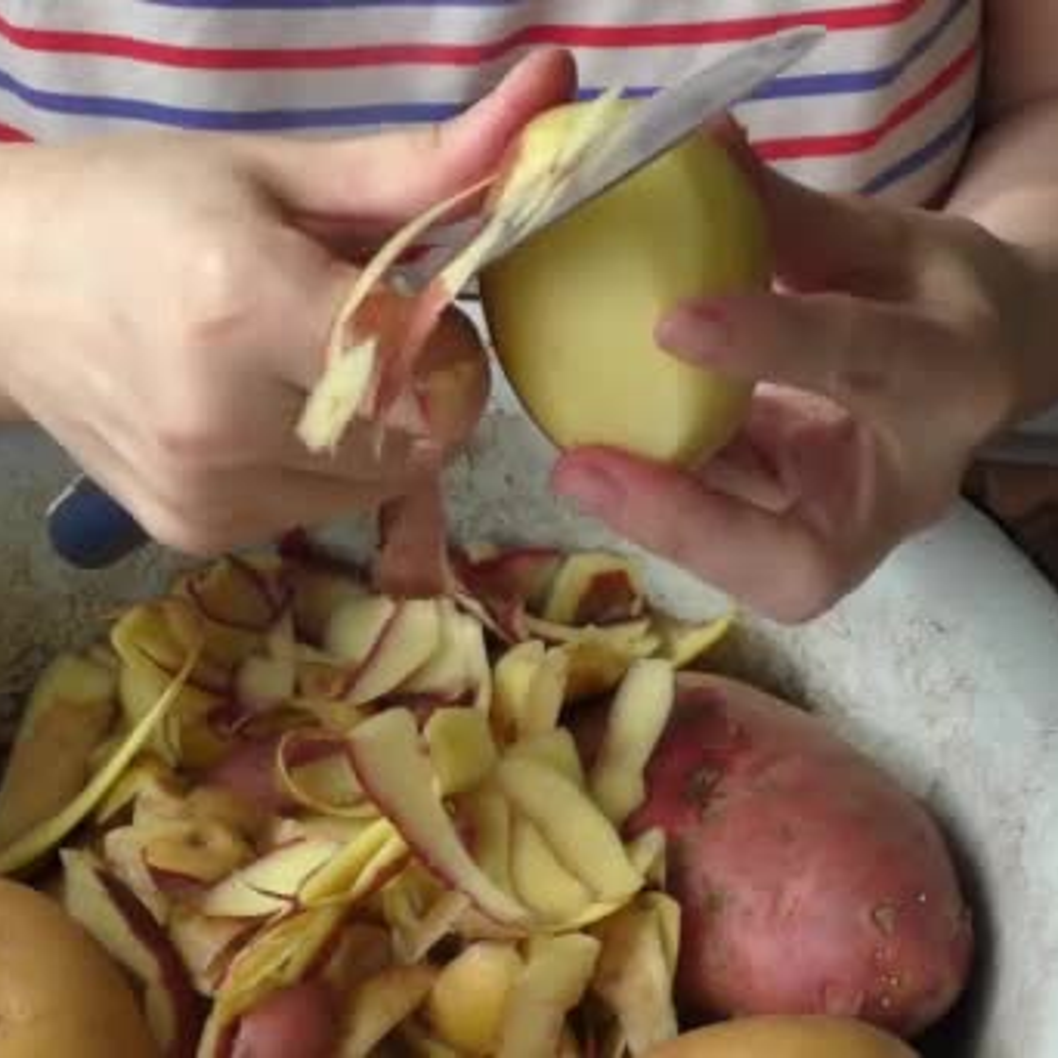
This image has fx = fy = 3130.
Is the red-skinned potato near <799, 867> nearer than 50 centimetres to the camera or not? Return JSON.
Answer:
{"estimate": false}
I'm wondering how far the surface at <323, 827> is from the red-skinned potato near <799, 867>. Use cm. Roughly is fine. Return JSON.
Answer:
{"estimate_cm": 12}
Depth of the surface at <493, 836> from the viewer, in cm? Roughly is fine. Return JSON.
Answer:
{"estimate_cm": 75}
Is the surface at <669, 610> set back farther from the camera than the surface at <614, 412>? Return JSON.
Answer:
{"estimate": true}
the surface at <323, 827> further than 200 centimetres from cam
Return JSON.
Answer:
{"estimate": false}
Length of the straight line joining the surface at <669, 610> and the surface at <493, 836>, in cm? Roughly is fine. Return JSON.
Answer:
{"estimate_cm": 11}
